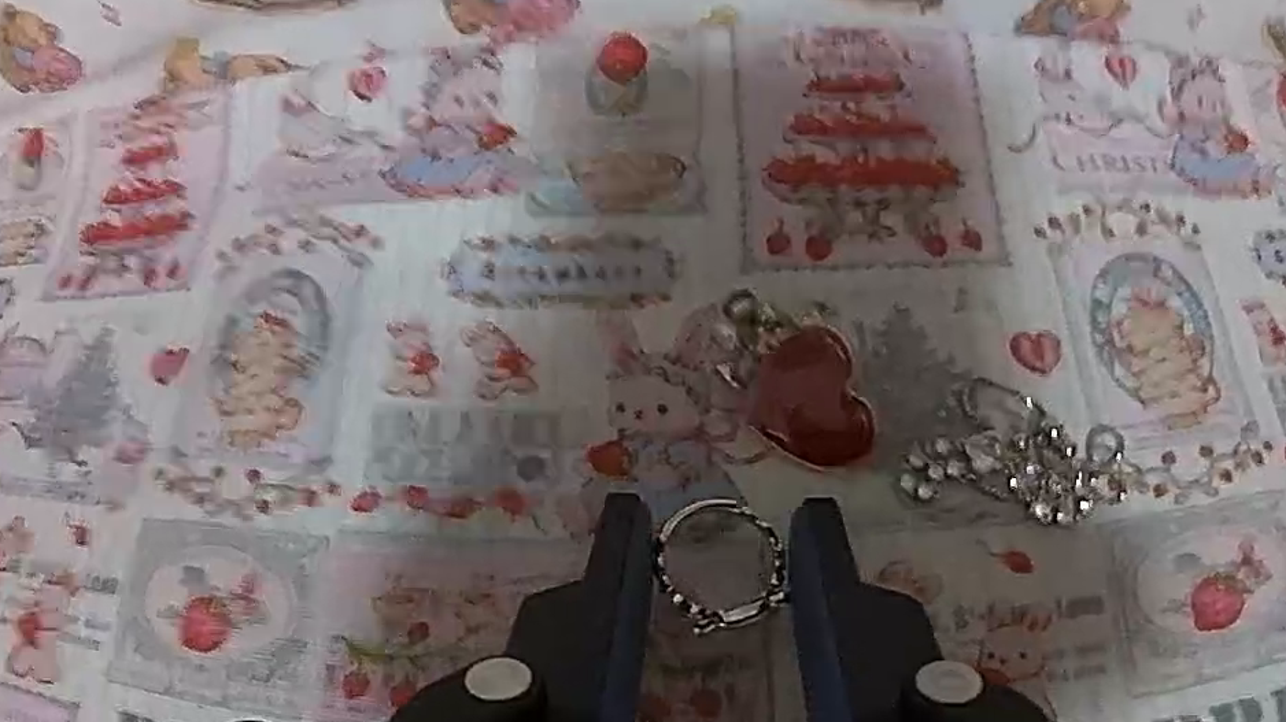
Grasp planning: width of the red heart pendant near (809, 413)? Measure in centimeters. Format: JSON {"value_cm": 1.9}
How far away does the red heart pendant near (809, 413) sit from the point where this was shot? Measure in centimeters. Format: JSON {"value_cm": 14.7}
